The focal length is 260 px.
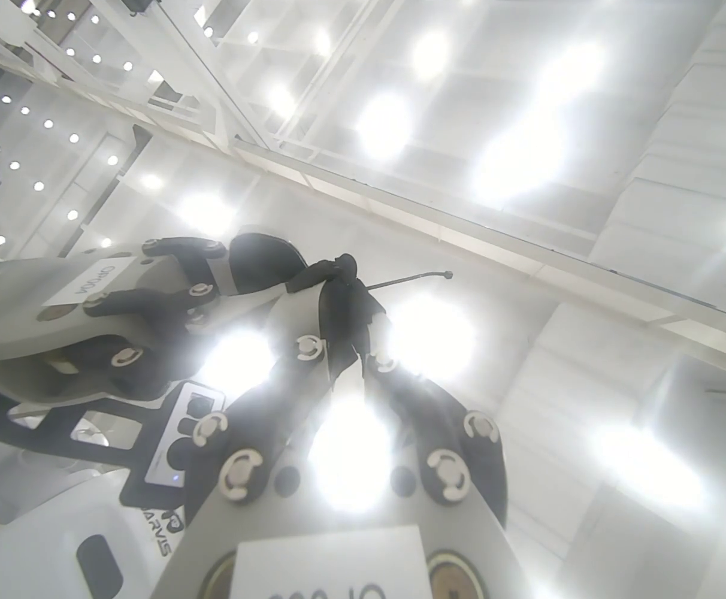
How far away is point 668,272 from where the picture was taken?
3597mm

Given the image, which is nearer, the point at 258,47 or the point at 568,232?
the point at 568,232

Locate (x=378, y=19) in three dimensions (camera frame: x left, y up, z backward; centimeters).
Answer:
(-23.4, 454.5, -418.9)

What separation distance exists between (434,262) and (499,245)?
0.928m

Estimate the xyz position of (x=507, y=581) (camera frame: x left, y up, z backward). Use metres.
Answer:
(-0.026, -0.051, -0.051)

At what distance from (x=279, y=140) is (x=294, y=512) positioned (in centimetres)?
562.8

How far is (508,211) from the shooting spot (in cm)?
385.5

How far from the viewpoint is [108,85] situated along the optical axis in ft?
16.034

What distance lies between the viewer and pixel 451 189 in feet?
12.989

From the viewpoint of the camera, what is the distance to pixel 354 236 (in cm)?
449.5

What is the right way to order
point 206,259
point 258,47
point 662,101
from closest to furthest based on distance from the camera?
point 206,259 → point 662,101 → point 258,47

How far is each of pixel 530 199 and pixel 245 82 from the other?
17.551ft

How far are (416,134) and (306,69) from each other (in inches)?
97.06

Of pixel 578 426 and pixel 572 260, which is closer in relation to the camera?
pixel 572 260

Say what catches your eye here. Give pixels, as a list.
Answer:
- zip tie [408,280]

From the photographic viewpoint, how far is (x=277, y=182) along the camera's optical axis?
4693 millimetres

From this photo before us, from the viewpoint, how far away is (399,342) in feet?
0.332

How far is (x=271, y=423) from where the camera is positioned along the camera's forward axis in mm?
72
